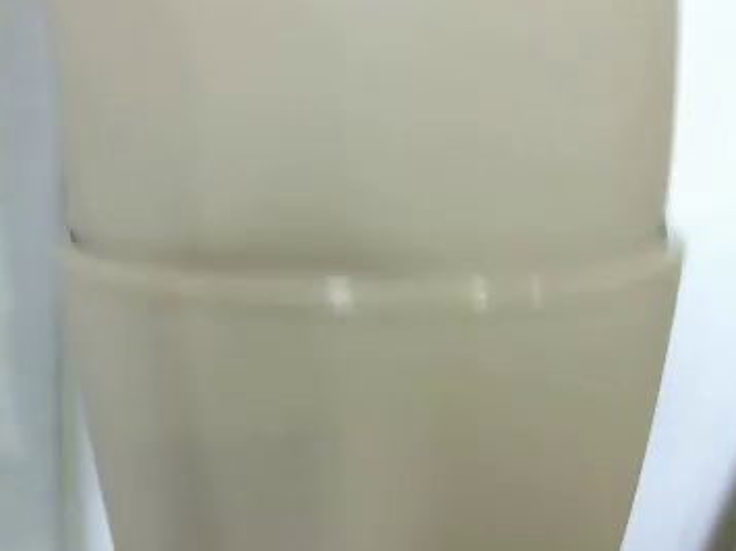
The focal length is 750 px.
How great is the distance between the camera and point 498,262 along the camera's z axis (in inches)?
2.49

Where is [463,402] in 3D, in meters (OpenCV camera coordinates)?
(0.009, 0.011, 0.065)

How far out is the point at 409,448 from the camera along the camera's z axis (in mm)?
66

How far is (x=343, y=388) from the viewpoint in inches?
2.50

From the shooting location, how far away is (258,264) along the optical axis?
63 mm

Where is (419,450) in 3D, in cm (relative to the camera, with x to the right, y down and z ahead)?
(0.5, 1.6, 6.6)

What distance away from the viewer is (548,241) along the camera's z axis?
64 mm

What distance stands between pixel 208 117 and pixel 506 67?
2.5cm

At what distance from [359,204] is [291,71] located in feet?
0.040

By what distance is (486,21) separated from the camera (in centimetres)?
5.8

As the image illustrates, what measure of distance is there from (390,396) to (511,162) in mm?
22

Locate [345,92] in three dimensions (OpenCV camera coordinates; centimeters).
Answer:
(-0.2, -1.5, 5.9)

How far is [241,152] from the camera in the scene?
6.1cm

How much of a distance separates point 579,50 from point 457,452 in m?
0.037

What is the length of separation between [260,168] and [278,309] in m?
0.012

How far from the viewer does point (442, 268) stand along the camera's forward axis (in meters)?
0.062

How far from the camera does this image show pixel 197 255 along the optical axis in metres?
0.063

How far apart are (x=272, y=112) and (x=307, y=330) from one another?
1.8cm
